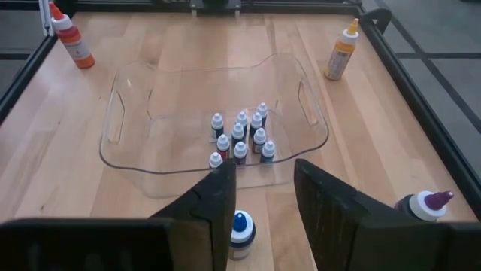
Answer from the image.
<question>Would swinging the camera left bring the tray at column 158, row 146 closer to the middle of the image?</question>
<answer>Yes.</answer>
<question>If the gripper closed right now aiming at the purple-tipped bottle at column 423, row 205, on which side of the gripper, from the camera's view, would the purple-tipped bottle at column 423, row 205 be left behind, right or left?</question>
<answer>Right.</answer>
